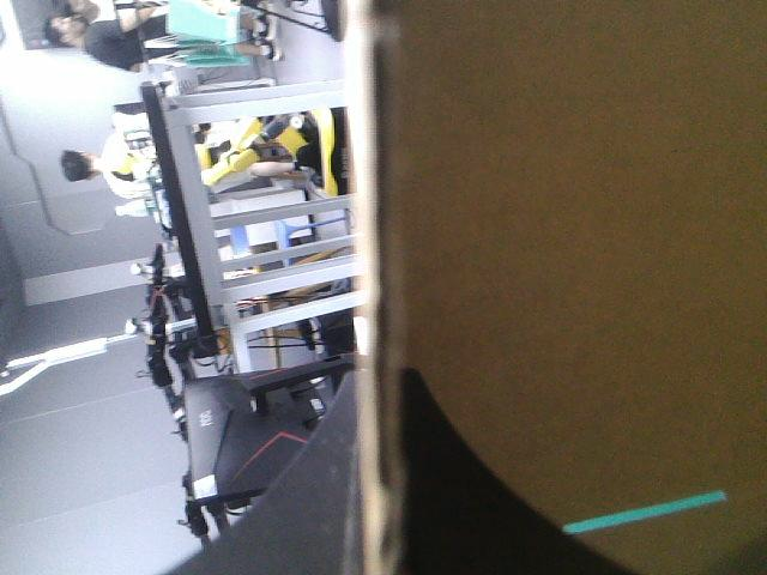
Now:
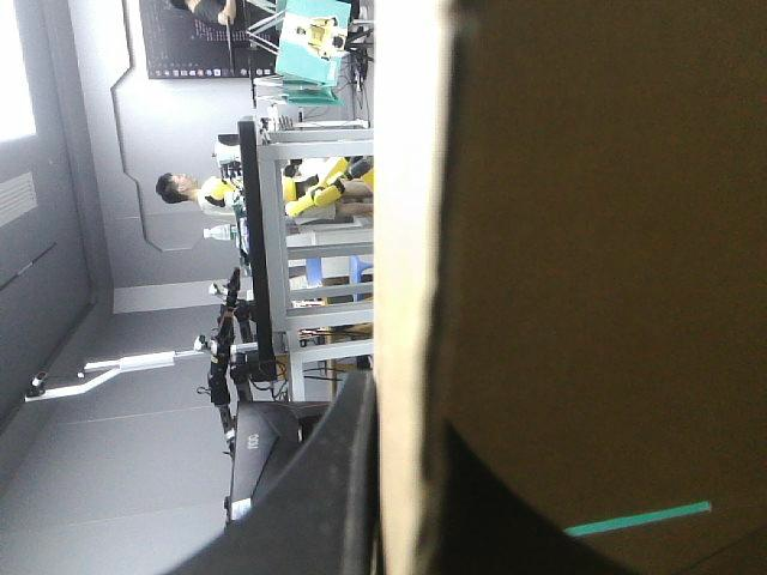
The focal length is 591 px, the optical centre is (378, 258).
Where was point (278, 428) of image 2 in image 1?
[230, 401]
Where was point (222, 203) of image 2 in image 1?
[131, 177]
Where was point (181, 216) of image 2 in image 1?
[86, 195]
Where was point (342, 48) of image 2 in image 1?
[238, 2]
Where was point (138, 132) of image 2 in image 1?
[22, 109]
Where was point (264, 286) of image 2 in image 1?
[193, 260]
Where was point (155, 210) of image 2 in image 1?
[55, 191]
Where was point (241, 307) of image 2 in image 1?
[169, 284]
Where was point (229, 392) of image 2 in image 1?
[171, 372]
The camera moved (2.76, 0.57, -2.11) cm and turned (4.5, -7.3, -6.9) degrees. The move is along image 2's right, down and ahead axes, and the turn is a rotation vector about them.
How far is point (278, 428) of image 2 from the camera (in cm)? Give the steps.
Same point in image 1: (230, 401)
Lens distortion: small
Corrected for the turn = (230, 401) rotated by (-4.5, 7.3, 6.9) degrees = (287, 432)
Disparity in x = 287 - 278 = 9 px, too small to triangulate
Depth by eye ≈ 166.2 cm
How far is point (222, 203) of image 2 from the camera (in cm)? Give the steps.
Same point in image 1: (131, 177)
Lens distortion: small
Corrected for the turn = (131, 177) rotated by (-4.5, 7.3, 6.9) degrees = (225, 203)
Disparity in x = 225 - 222 = 3 px, too small to triangulate
Depth by eye ≈ 350.5 cm
